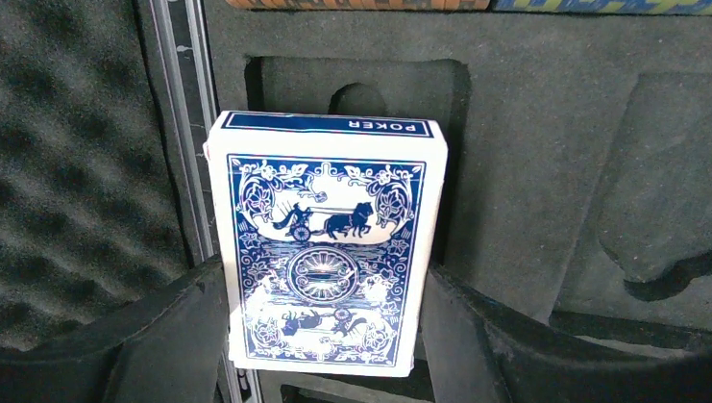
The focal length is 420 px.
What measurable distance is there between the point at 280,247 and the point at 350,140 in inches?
1.54

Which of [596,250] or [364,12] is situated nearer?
[364,12]

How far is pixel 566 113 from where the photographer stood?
4.52 inches

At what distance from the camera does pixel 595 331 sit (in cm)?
15.2

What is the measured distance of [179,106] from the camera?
136 millimetres

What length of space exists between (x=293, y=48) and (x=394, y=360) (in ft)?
0.358

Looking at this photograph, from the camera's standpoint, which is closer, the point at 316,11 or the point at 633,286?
the point at 316,11

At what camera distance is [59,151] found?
0.436 feet

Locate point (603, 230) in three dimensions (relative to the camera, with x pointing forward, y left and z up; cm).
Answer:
(15.1, -8.7, -1.0)

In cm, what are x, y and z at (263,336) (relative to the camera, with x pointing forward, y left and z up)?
(14.2, 3.2, -4.7)

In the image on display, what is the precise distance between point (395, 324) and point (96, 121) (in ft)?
0.399

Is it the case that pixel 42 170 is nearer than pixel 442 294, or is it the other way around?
pixel 442 294

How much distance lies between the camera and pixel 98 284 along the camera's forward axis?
6.28 inches

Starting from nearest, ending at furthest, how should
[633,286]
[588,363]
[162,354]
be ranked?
[588,363] < [162,354] < [633,286]

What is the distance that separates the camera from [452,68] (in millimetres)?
124

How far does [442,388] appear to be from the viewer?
10.9 cm

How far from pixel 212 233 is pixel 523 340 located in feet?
0.398

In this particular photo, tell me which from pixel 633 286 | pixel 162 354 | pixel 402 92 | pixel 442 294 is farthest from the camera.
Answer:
pixel 633 286

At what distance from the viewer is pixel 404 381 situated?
190 mm

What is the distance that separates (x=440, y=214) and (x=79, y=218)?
5.13 inches

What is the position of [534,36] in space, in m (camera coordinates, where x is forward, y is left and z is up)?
(0.107, -0.045, 0.041)

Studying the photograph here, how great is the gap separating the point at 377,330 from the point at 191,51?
108 mm

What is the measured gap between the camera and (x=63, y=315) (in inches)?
6.20
